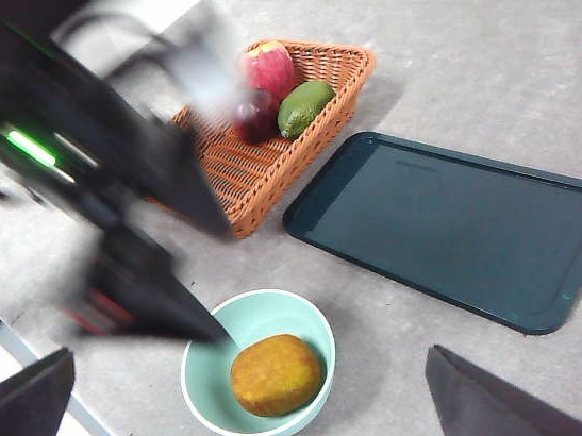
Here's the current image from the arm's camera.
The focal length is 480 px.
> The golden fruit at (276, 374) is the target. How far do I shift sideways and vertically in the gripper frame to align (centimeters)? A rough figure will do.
To center the golden fruit at (276, 374) on the tool axis, the gripper moves 2 cm right and 15 cm down.
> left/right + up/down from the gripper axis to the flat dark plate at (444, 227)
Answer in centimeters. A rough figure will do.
To center the flat dark plate at (444, 227) on the tool axis, the gripper moves 18 cm right and 7 cm down.
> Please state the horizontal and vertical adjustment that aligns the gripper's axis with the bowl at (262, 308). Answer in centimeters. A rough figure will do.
The sideways and vertical offset from the gripper's axis to the bowl at (262, 308) is 1 cm right and 13 cm down.
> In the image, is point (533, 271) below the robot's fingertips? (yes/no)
No.
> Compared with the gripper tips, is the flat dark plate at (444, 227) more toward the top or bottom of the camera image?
The flat dark plate at (444, 227) is closer to the top edge than the gripper tips.
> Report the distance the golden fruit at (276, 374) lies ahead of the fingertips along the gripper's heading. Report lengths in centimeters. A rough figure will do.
About 19 cm, forward only.
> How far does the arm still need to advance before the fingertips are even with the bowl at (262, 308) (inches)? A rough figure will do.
I'd say 10 in.
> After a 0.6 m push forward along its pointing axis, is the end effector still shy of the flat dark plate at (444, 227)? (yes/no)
No.
